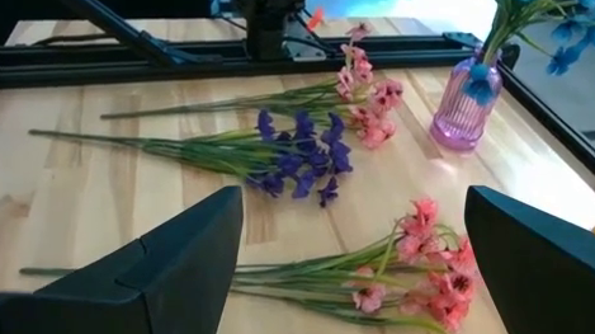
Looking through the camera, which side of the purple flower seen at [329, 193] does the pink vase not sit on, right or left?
left

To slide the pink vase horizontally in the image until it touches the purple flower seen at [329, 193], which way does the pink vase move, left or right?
left

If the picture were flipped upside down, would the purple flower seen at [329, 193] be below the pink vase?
no

